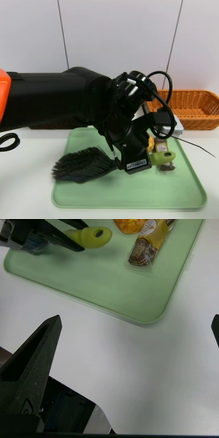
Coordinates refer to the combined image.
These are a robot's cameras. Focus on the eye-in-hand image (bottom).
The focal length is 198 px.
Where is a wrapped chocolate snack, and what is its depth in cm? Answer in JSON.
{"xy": [147, 243], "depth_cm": 31.6}
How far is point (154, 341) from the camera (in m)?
0.31
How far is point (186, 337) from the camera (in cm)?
29.3
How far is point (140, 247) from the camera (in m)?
0.32
